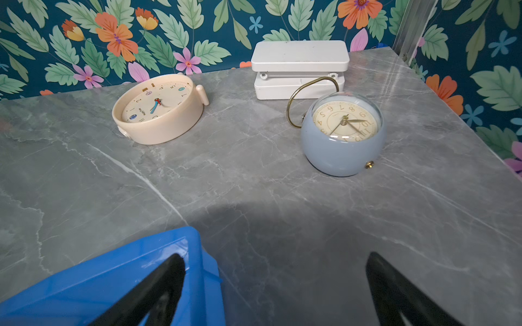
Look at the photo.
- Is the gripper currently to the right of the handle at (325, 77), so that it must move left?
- no
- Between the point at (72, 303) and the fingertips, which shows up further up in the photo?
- the fingertips
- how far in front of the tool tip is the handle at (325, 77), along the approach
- 6.9 inches
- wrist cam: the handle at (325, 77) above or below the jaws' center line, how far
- up 2.7 inches
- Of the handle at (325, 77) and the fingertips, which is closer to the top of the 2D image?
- the handle at (325, 77)
